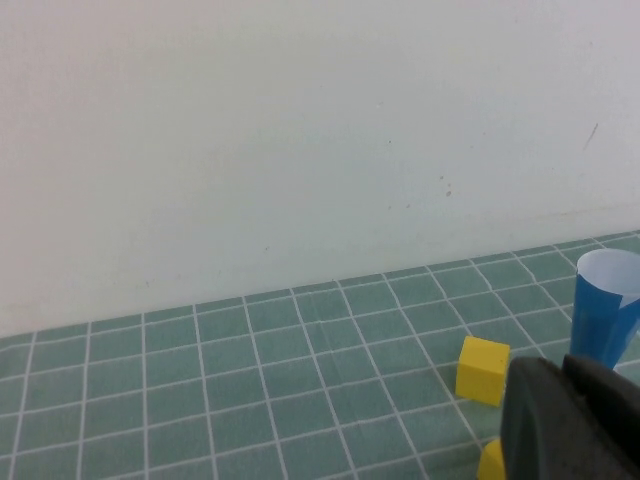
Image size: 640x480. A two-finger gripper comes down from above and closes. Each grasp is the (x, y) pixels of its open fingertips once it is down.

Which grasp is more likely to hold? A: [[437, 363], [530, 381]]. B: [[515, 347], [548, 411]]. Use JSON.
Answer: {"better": "A", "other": "misses"}

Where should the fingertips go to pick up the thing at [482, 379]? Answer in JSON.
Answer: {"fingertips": [[446, 371], [516, 388]]}

